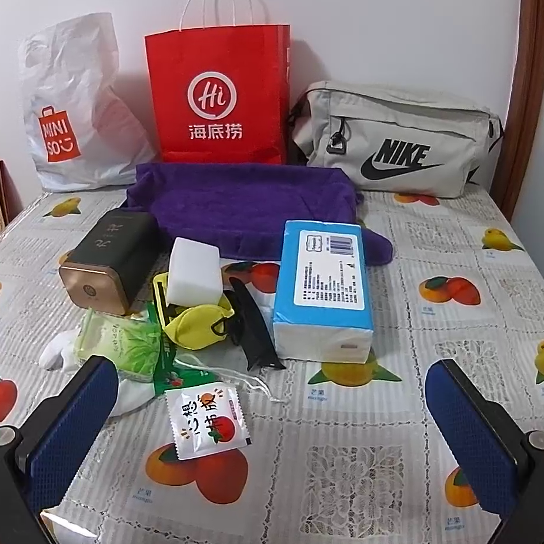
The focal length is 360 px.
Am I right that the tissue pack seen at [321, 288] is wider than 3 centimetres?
Yes.
